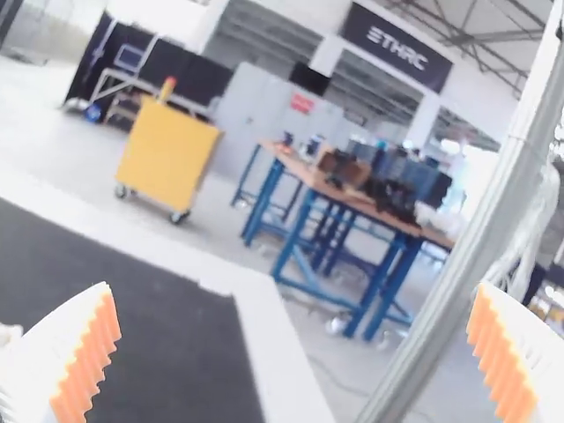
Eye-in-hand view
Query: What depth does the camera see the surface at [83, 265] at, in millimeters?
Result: about 770 mm
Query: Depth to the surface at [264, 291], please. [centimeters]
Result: about 112.6 cm
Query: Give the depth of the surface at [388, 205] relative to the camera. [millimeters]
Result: about 3046 mm
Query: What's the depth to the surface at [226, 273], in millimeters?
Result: about 1123 mm
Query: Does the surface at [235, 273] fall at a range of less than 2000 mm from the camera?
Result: yes
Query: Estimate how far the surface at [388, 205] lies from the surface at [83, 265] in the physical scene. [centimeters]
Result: about 248.7 cm
